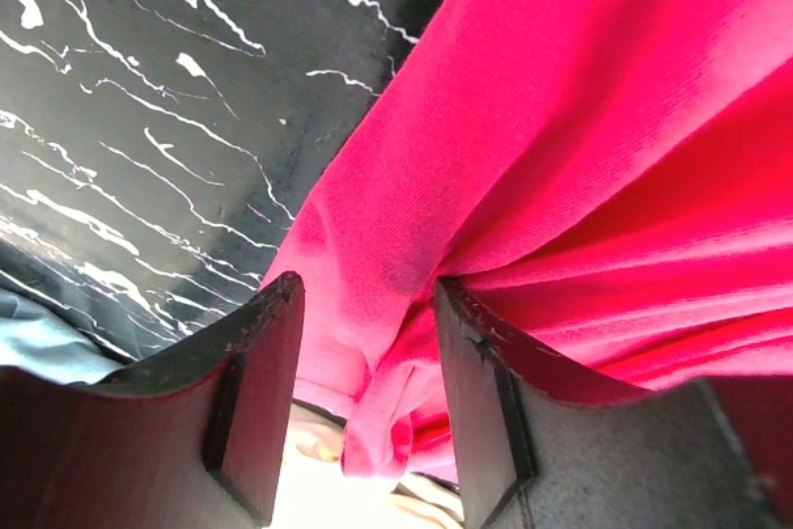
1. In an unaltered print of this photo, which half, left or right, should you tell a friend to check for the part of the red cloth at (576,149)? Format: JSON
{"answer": "right"}
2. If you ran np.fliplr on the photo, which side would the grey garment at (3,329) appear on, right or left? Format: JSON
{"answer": "right"}
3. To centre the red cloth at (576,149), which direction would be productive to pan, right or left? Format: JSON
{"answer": "right"}
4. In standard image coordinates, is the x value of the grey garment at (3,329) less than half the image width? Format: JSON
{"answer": "yes"}
